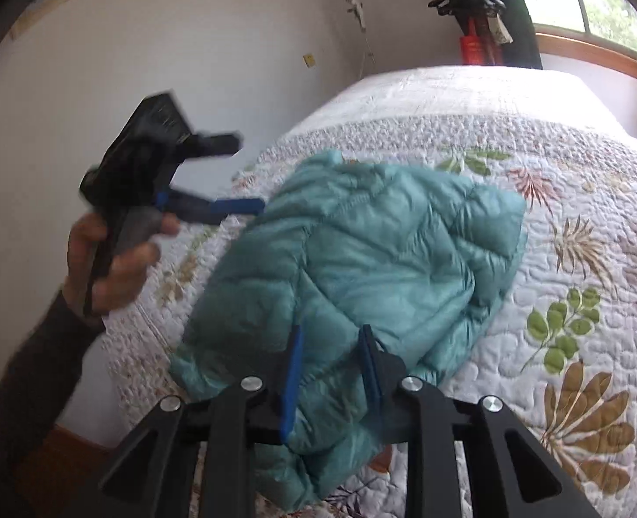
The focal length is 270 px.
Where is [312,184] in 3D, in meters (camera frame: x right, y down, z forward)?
(-0.006, -0.064, 0.228)

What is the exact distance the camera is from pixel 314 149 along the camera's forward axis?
0.606 meters

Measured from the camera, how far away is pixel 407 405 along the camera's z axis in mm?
71

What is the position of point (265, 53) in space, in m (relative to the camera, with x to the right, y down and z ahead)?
(-0.302, -1.119, 1.131)

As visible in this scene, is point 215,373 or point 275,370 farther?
point 215,373

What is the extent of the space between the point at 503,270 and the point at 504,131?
0.373 m

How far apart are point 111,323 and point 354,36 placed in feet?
6.873

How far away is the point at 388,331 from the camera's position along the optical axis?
0.443 ft

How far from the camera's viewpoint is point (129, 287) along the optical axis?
19.5 centimetres

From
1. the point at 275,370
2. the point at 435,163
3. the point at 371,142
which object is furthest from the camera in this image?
the point at 371,142

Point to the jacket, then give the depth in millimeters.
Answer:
[373, 253], 166 millimeters

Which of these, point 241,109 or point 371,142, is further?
point 241,109

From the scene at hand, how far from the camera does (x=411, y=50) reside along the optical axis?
1.322 metres

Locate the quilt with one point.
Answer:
[591, 201]

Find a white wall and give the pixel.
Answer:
(198, 47)

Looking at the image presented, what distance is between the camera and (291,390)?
86 mm

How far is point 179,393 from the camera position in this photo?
0.920 ft

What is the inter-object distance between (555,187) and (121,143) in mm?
458

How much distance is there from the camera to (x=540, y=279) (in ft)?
0.612

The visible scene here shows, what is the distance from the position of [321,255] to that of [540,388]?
19.5cm
